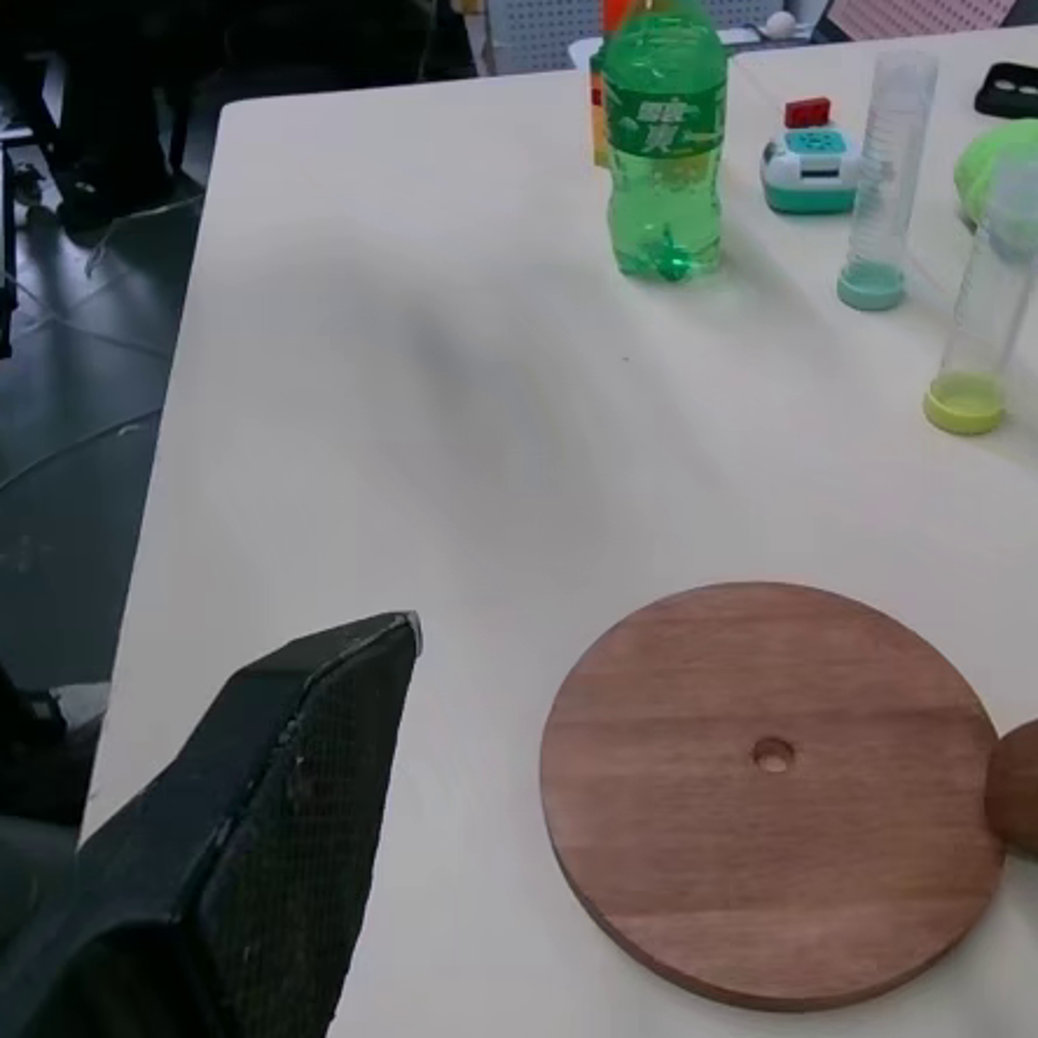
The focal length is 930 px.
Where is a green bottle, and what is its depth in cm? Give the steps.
Pixel: (662, 57)
Edges: (609, 137), (721, 137)
Span in pixels = 721 - 609 = 112 px
True span: about 5.5 cm
Depth = focal length * true span / span in pixels = 930 * 5.5 / 112 = 45.7 cm
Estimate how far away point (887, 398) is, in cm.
42.6
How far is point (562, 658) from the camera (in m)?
0.32
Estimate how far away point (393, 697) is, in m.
0.09
